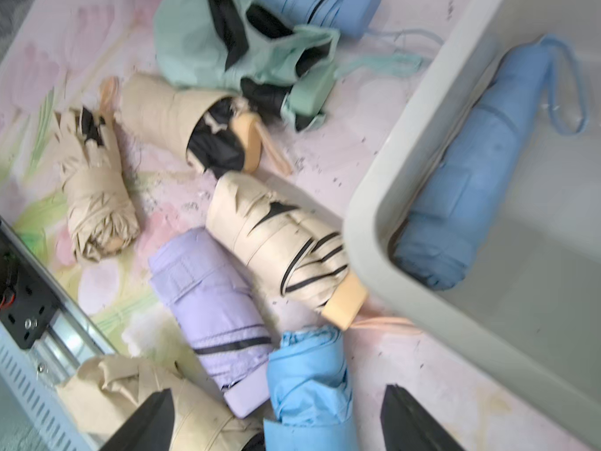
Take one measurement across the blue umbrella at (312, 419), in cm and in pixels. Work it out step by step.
Real size: about 6.4 cm
Edge pixels: (264, 425), (352, 415)
Size in pixels = sqrt((352 - 264)^2 + (425 - 415)^2) = 89 px
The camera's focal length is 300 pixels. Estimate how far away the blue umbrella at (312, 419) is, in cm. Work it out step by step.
Depth = focal length * real size / size in pixels = 300 * 6.4 / 89 = 21.6 cm
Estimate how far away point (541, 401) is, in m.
0.101
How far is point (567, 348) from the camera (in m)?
0.211
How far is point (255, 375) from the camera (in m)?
0.249
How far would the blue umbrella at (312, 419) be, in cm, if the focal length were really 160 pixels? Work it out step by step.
Depth = focal length * real size / size in pixels = 160 * 6.4 / 89 = 11.5 cm
